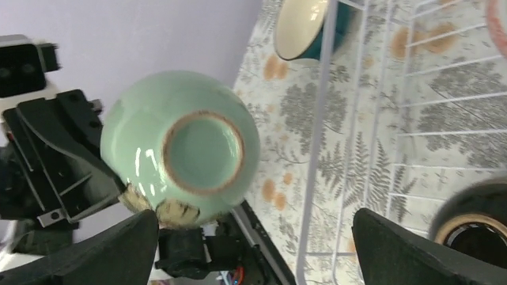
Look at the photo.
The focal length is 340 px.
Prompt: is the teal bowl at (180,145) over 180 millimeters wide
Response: no

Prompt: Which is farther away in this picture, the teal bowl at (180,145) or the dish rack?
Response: dish rack

